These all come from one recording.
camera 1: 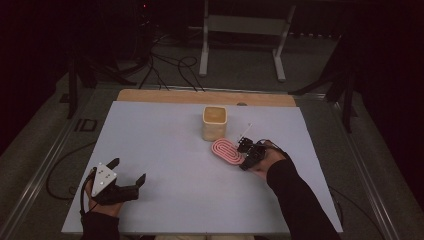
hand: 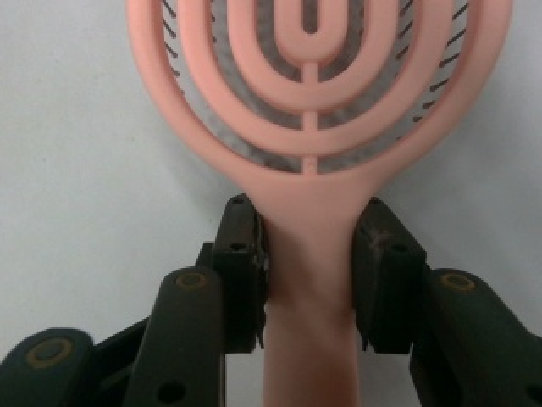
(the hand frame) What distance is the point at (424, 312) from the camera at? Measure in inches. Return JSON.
{"estimate_in": 2.6}
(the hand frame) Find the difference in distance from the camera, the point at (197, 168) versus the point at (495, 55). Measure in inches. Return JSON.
{"estimate_in": 1.8}
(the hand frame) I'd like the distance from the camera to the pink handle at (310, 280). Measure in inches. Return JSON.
{"estimate_in": 2.9}
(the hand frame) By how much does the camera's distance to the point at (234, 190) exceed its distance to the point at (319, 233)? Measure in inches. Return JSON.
{"estimate_in": 1.4}
